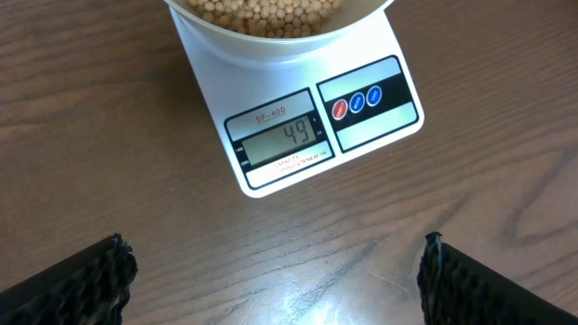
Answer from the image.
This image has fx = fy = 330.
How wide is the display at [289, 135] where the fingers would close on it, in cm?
1.9
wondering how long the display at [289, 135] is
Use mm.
52
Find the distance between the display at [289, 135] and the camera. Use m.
0.243
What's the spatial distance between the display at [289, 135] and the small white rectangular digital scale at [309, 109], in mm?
25
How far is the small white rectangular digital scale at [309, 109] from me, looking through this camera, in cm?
24.5
